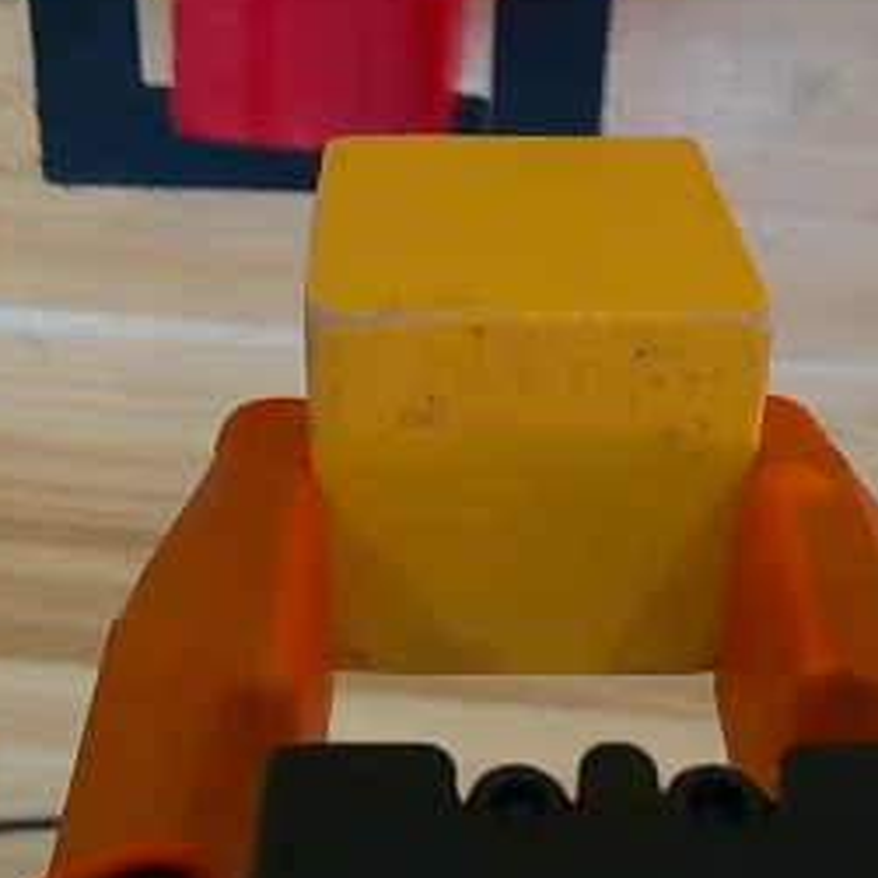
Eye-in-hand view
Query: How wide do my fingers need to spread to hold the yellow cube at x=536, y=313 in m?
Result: ~0.041 m
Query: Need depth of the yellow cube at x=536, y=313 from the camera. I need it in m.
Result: ~0.120 m
